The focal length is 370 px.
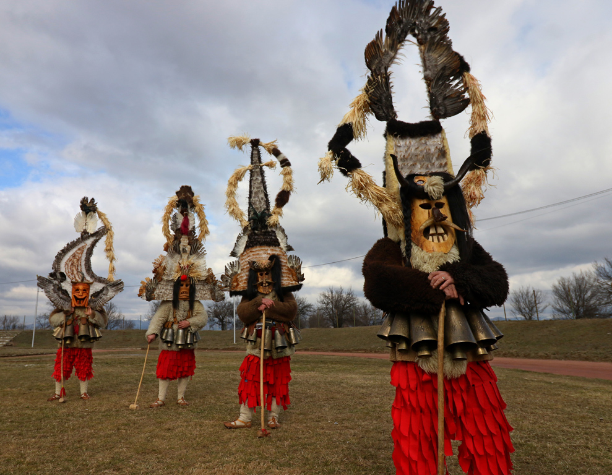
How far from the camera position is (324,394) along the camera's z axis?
6.96 m

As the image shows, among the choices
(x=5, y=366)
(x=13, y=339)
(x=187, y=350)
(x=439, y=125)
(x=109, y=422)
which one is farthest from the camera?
(x=13, y=339)

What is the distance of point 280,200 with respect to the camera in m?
5.72

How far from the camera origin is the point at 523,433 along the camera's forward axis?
4.41 metres

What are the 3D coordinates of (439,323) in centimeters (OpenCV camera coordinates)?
(91, 59, 250)

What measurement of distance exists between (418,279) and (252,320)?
2.99 meters

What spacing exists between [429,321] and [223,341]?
32307 millimetres

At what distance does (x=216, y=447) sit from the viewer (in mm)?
3992

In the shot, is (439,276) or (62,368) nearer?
(439,276)

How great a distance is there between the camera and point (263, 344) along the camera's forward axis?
15.2 feet

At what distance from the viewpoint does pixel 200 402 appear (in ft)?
21.0

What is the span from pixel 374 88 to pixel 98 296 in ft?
21.4

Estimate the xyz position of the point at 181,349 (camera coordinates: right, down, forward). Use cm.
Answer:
(-213, 193, 630)

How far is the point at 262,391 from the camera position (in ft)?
14.8

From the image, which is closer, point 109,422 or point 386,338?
point 386,338

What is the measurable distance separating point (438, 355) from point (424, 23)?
2888 millimetres

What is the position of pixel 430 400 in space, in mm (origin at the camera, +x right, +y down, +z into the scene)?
(888, 1158, 2607)

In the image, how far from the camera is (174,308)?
20.9 ft

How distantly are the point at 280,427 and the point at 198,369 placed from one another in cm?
759

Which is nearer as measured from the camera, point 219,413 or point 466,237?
point 466,237

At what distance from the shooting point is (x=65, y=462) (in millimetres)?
3580

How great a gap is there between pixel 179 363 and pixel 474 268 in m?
5.26

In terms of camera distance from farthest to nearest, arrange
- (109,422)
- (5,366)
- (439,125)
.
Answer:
(5,366) > (109,422) > (439,125)
